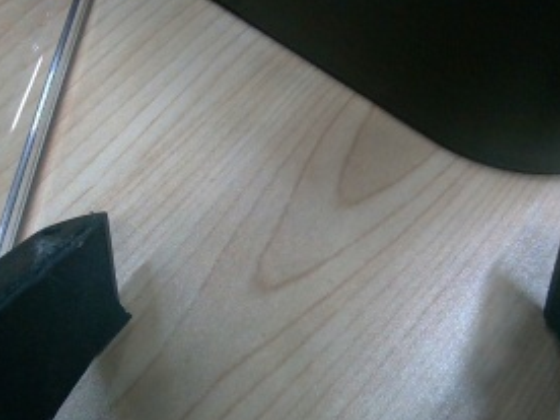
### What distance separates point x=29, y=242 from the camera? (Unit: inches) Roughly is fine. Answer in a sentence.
The depth of point x=29, y=242 is 3 in.

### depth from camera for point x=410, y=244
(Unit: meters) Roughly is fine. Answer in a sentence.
Point x=410, y=244 has a depth from the camera of 0.10 m.

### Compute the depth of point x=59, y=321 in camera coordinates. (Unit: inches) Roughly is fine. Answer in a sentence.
The estimated depth of point x=59, y=321 from the camera is 3 in.

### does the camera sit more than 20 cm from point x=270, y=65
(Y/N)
N.

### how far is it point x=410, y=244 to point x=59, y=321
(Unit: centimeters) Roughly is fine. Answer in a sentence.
Point x=59, y=321 lies at a distance from point x=410, y=244 of about 7 cm.

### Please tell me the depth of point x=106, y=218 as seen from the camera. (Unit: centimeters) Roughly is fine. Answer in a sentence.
From the lens, point x=106, y=218 is about 8 cm away.

